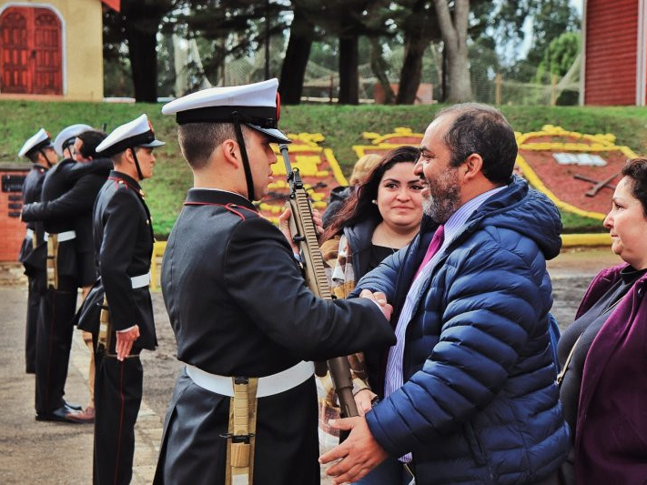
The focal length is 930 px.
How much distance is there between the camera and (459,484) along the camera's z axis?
103 inches

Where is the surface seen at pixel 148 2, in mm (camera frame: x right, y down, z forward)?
(-4160, -5720, 22247)

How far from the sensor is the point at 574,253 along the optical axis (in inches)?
637

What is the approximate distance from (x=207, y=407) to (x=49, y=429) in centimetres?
412

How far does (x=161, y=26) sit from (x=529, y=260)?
21857 mm

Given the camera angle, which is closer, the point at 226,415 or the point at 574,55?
the point at 226,415

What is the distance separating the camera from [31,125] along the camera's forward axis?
60.9 feet

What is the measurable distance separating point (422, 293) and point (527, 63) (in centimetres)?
5719

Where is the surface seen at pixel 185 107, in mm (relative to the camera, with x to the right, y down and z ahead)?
(-418, -407, 2823)

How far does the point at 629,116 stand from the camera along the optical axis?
2182 centimetres

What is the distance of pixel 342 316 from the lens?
106 inches

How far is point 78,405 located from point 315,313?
16.7 feet

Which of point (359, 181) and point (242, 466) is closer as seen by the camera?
point (242, 466)

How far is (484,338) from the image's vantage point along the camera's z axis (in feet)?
8.19

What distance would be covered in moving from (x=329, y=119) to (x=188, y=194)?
17.6 m

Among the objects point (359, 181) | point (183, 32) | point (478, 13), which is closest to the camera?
point (359, 181)

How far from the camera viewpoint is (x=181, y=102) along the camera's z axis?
2835 millimetres

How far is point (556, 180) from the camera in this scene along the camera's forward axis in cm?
1881

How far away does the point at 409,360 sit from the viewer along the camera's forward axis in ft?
9.19

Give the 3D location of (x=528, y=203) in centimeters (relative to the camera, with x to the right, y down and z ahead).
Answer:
(60, -11, 270)

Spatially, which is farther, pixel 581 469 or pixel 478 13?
pixel 478 13

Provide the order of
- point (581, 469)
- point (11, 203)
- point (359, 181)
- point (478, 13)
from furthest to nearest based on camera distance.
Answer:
point (478, 13), point (11, 203), point (359, 181), point (581, 469)

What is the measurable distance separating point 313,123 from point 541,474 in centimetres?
1787
